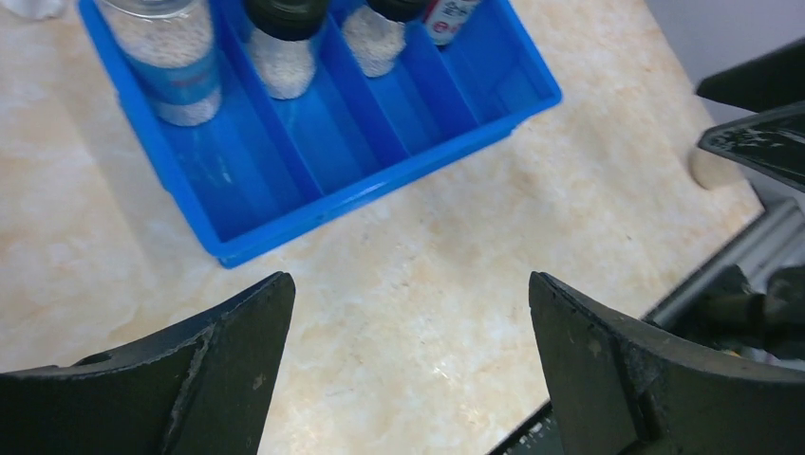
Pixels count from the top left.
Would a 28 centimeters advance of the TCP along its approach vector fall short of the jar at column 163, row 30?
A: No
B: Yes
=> A
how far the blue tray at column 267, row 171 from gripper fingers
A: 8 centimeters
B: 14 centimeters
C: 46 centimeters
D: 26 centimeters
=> D
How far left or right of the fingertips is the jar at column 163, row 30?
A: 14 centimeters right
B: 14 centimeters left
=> B
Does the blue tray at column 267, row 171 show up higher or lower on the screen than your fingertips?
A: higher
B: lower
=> A
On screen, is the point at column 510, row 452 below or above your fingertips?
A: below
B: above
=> A
